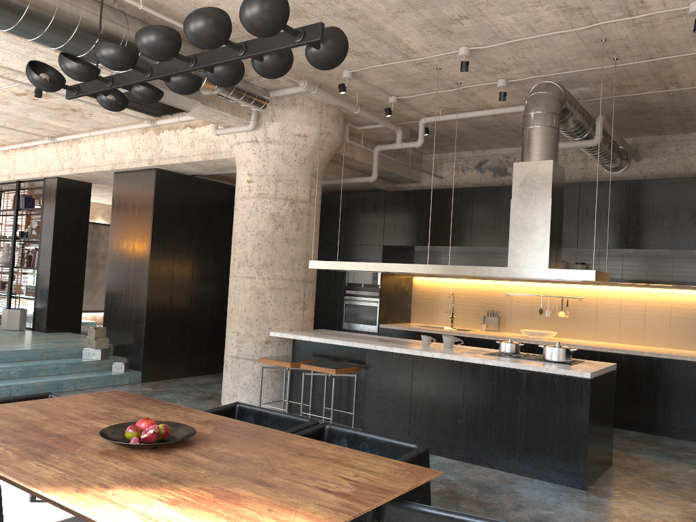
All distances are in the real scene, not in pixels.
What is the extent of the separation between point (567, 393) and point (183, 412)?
314 cm

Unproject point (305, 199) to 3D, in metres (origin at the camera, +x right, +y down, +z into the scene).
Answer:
(-0.51, -0.74, 7.23)

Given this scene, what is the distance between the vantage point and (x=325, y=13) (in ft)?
16.5

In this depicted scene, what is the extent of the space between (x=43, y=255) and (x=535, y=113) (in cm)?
821

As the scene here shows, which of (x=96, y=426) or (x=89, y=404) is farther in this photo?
(x=89, y=404)

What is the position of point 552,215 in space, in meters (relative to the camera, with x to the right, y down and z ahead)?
(1.86, -0.42, 5.48)

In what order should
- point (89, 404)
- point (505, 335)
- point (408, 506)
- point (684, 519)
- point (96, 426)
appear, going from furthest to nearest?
point (505, 335) > point (684, 519) > point (89, 404) > point (96, 426) > point (408, 506)

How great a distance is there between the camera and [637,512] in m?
4.44

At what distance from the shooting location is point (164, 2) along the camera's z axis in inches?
197

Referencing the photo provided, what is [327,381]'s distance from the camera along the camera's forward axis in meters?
6.80

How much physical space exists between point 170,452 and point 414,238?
6684 mm

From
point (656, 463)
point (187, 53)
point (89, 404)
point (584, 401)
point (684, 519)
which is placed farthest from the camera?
point (656, 463)

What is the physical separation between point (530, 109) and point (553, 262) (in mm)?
1450

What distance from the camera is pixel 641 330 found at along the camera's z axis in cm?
810

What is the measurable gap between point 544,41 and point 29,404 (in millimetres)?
4887

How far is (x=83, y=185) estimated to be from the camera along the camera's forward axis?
10.3 meters

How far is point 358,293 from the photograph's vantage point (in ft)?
31.3

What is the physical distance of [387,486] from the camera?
7.89 ft

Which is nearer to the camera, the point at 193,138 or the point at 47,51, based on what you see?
the point at 47,51

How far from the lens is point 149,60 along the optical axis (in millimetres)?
4958

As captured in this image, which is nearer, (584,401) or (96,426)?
(96,426)

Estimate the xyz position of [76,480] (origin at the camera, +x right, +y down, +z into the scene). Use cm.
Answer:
(-102, 83, 227)

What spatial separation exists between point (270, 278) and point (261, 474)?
466 cm
